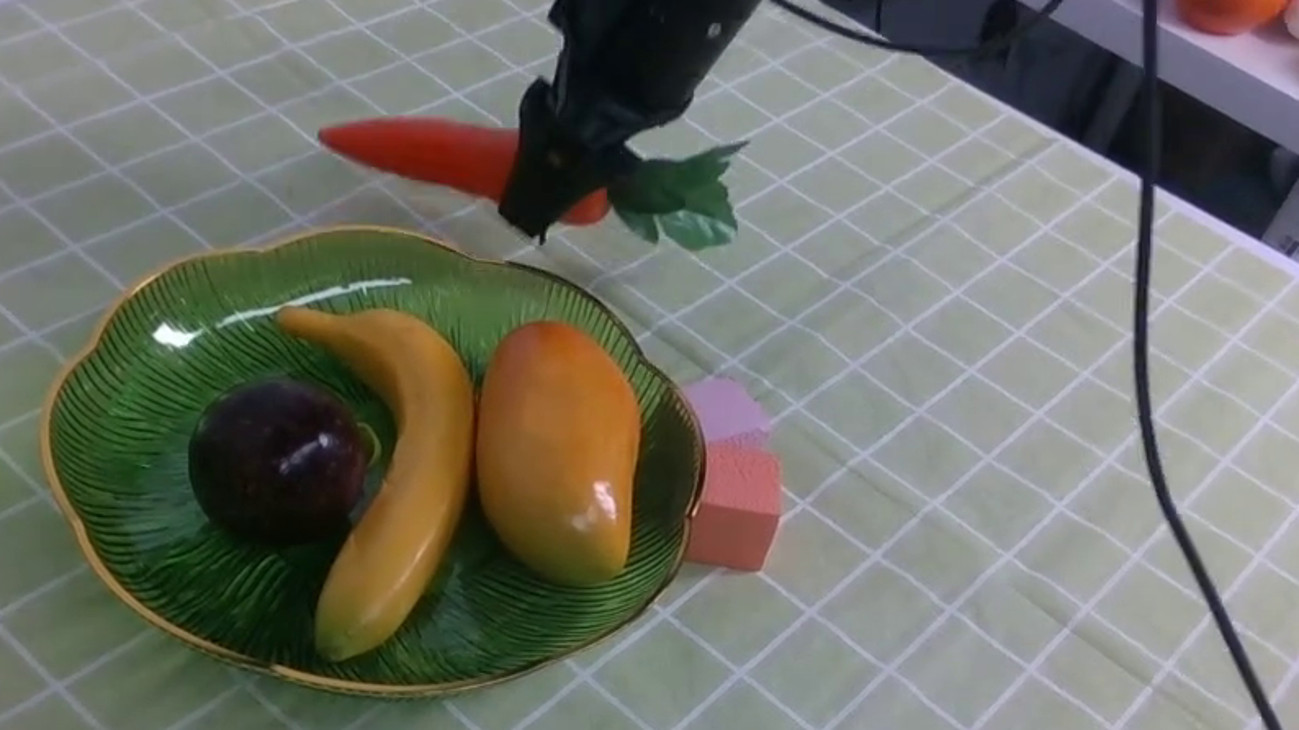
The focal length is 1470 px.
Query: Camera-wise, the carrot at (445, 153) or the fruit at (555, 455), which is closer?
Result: fruit
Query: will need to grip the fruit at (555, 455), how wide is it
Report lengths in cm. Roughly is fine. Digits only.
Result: 6
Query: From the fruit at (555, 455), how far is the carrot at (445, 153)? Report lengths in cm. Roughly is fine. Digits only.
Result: 20
